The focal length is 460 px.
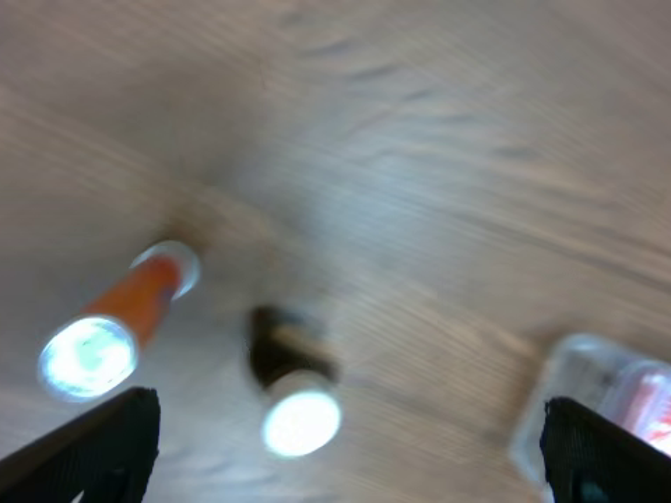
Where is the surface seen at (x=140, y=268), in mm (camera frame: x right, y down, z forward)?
(-95, 9, 224)

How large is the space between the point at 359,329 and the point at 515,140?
166 millimetres

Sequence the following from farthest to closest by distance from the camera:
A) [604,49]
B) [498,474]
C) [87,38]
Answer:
[498,474] → [604,49] → [87,38]

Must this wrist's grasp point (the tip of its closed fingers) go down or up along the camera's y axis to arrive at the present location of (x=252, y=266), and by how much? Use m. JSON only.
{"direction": "up", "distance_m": 0.025}

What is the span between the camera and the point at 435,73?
0.288 meters

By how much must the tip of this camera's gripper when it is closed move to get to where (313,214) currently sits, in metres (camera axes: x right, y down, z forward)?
(-0.016, -0.058, 0.197)

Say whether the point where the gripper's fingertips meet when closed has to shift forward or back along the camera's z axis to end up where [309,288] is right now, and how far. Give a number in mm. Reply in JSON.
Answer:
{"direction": "forward", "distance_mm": 205}

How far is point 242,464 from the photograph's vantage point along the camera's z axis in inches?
12.37

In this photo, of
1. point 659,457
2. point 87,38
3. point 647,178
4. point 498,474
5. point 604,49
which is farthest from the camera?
point 498,474

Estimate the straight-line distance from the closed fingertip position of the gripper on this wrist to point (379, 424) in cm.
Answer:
24.9

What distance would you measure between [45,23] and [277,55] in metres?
0.126

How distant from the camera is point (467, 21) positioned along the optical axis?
0.938 feet

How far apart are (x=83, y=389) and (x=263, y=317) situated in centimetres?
14.9

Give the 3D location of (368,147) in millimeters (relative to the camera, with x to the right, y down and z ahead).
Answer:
(21, -66, 290)

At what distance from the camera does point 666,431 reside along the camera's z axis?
32.3 centimetres

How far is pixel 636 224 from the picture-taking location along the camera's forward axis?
0.330 meters

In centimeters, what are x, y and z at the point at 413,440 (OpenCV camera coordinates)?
(5.8, 14.0, 33.2)

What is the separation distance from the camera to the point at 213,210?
0.926 ft

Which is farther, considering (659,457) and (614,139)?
(614,139)

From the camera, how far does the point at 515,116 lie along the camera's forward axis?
301mm

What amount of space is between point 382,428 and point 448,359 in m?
0.069

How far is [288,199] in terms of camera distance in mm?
288

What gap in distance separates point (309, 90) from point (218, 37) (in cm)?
6.0

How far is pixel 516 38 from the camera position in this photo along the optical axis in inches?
11.51

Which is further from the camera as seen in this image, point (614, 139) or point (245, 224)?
point (614, 139)

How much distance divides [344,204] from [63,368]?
0.185m
